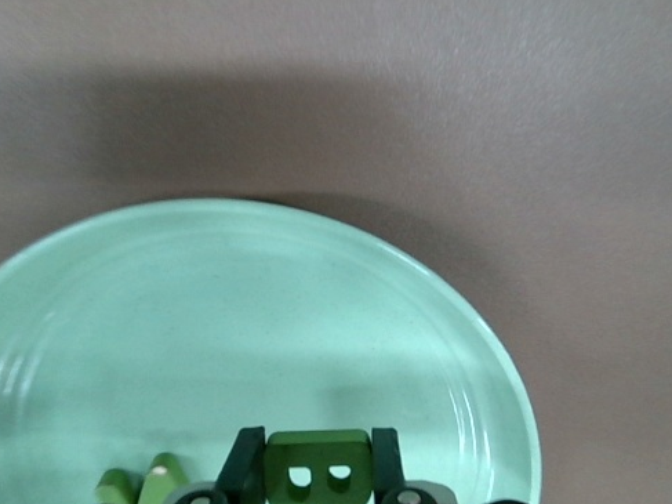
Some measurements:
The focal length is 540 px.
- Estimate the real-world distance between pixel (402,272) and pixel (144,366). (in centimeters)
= 9
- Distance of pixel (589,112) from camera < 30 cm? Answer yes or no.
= yes
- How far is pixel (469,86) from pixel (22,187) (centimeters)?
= 14
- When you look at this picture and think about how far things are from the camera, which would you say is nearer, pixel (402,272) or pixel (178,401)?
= pixel (402,272)
